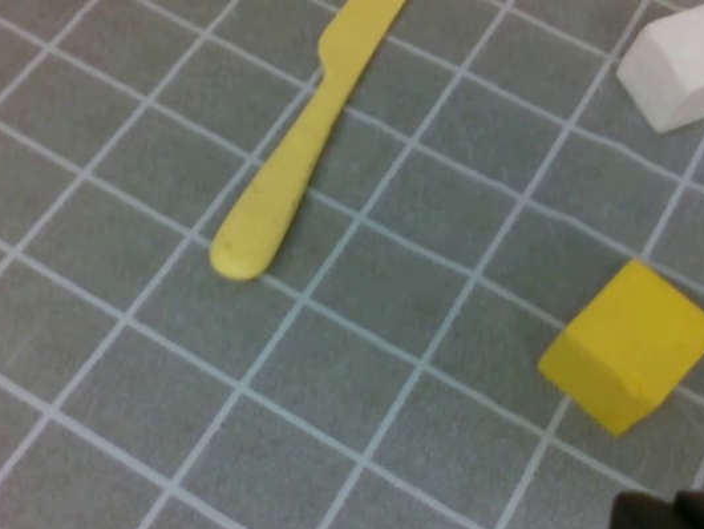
Prompt: 3.3 inches wide hole, the yellow cube pass or not
Response: Yes.

